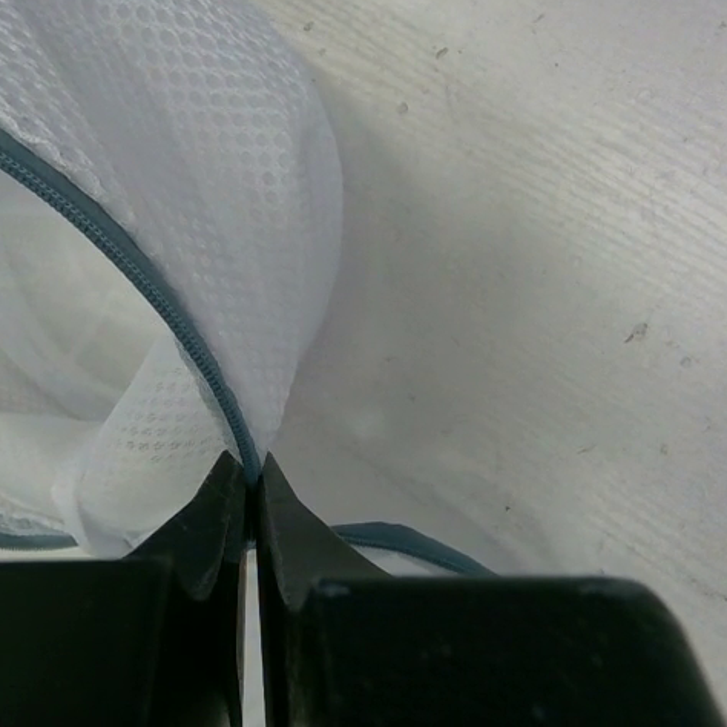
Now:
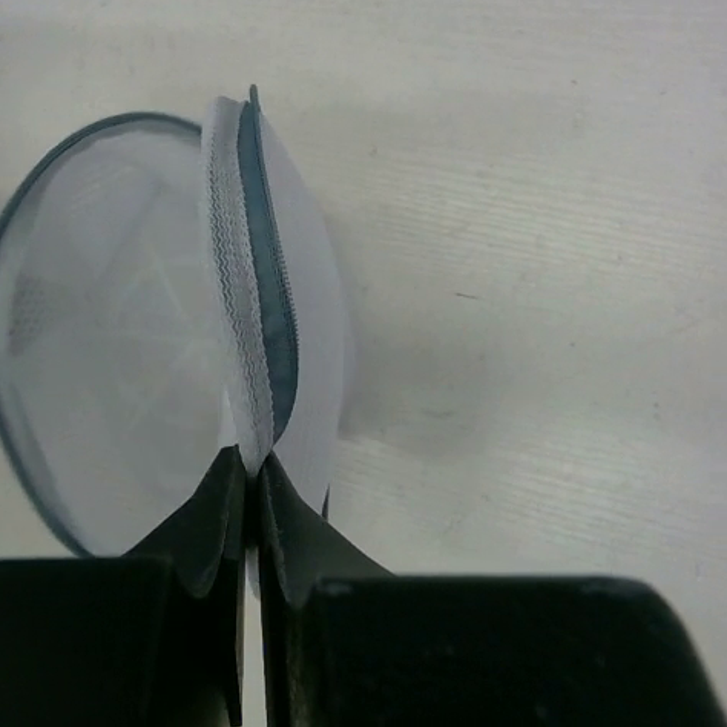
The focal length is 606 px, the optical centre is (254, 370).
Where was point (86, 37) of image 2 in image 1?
out of view
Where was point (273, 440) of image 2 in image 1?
moved
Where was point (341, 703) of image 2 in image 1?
on the gripper
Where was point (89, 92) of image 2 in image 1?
out of view
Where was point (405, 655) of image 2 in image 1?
on the gripper
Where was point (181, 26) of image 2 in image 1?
out of view
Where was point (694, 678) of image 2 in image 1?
on the gripper
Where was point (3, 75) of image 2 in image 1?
out of view
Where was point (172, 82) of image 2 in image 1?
out of view
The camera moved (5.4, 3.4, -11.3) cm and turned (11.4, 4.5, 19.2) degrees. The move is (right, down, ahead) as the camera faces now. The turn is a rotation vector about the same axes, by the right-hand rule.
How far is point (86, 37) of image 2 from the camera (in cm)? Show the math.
Same point in image 1: out of view, so can't triangulate
Estimated depth ≈ 31.6 cm
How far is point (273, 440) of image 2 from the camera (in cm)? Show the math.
Same point in image 1: it moved, so can't triangulate
Estimated depth ≈ 13.3 cm
